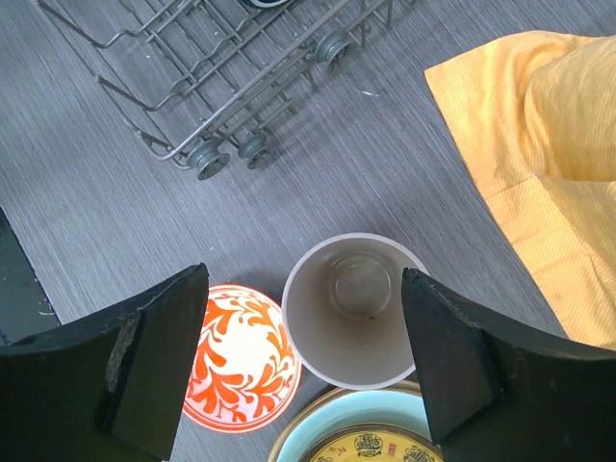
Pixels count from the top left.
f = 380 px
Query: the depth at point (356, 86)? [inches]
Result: 13.5 inches
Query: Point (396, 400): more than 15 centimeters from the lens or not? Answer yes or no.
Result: yes
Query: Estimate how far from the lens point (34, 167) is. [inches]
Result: 15.2 inches
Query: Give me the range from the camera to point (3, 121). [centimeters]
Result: 39.3 centimeters
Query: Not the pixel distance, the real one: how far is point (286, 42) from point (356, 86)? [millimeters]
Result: 80 millimeters
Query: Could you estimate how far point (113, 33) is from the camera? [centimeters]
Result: 37.9 centimeters
